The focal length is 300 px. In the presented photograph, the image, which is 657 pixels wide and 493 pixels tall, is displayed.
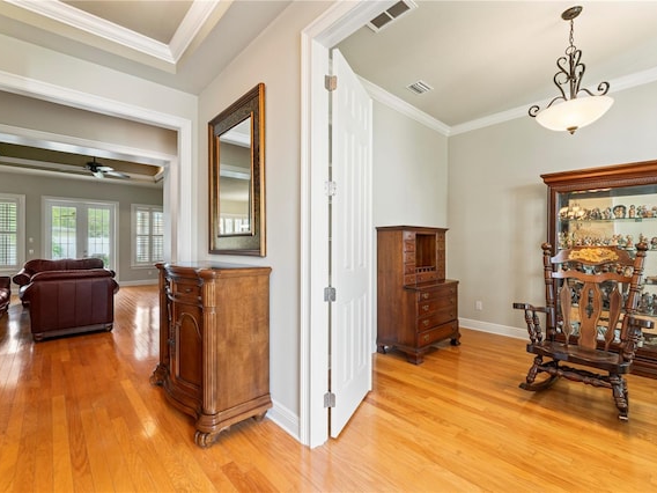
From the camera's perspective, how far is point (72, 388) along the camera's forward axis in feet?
7.87

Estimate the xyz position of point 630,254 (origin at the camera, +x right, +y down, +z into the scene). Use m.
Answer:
(2.99, 0.08, 3.05)

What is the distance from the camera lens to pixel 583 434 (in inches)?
75.7

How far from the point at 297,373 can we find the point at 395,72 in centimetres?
292

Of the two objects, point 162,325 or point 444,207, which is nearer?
point 162,325

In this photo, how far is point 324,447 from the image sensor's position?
176 cm

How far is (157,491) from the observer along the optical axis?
4.58 feet

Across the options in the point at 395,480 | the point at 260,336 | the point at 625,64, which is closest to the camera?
the point at 395,480

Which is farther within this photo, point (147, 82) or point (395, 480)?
point (147, 82)

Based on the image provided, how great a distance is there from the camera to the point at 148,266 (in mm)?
8793

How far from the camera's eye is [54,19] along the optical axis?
213 cm

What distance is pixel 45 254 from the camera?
7.27 meters

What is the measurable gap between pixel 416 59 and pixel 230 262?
2.51 meters

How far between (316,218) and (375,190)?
189 cm

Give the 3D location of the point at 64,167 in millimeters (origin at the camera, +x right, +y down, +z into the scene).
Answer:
(-6044, -1806, 6731)

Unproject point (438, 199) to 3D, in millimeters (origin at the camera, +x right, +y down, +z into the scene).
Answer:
(1617, -689, 4466)

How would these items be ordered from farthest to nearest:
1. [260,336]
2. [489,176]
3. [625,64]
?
[489,176]
[625,64]
[260,336]

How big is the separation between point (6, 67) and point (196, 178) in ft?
4.88

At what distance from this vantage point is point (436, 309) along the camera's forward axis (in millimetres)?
3356

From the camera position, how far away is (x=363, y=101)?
2341 mm

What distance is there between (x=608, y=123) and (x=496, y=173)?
1148 millimetres

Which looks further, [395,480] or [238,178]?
[238,178]

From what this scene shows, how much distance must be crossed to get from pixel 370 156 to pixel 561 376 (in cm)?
233
